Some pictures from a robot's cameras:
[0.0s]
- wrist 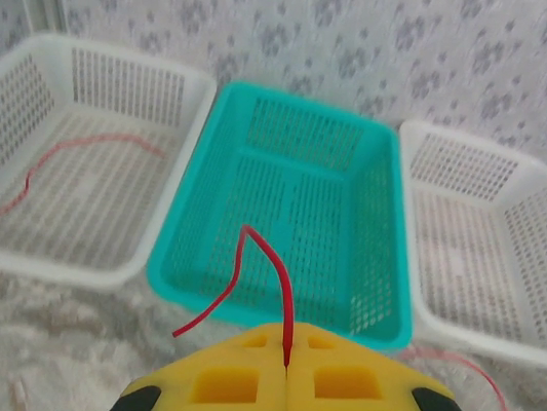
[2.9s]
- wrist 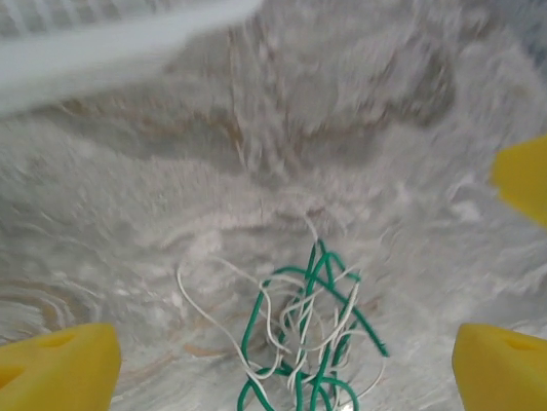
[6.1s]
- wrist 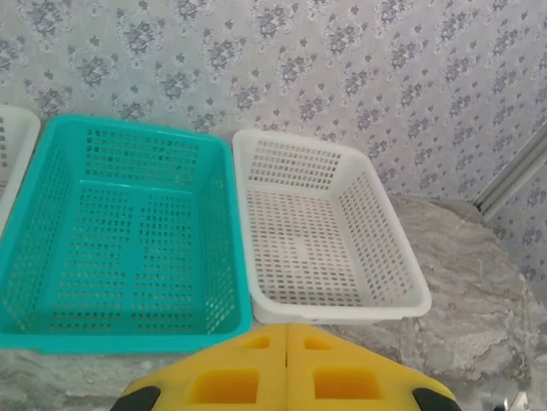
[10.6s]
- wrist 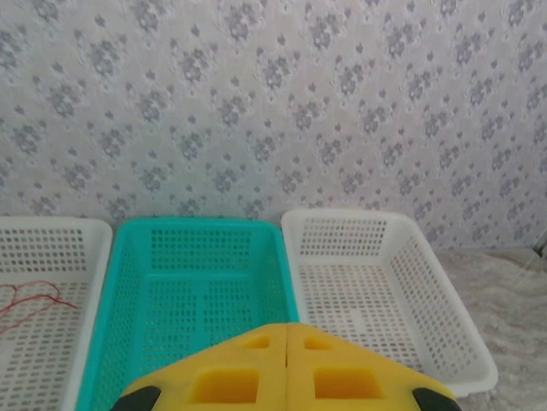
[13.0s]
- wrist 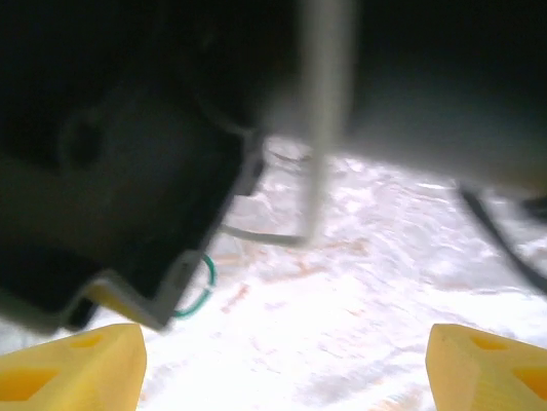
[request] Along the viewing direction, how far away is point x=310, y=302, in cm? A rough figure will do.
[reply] ~28cm
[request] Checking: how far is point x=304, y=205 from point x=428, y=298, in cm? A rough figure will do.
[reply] ~12cm
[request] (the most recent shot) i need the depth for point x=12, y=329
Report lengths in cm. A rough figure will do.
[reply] ~22cm
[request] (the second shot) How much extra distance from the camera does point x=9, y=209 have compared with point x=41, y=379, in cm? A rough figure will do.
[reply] ~15cm
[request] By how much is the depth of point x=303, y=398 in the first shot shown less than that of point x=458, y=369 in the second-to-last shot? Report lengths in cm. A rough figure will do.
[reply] 53cm
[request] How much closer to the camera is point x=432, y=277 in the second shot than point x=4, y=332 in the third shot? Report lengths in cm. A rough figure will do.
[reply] 7cm
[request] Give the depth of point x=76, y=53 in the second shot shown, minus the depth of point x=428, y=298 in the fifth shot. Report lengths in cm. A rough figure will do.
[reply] -16cm
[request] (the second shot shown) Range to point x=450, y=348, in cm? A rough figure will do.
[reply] ~30cm
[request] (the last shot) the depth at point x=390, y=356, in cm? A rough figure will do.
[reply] ~29cm
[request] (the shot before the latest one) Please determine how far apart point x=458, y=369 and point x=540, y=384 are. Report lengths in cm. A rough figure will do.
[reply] ~19cm
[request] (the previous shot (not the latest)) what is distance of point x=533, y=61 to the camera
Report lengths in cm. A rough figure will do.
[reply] ~63cm
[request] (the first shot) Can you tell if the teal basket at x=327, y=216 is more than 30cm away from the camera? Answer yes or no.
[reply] Yes
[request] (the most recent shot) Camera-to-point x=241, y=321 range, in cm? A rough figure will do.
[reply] ~26cm
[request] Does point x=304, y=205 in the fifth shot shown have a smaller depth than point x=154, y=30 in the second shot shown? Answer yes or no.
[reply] No
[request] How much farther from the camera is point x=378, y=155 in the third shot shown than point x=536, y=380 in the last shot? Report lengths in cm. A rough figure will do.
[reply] 74cm
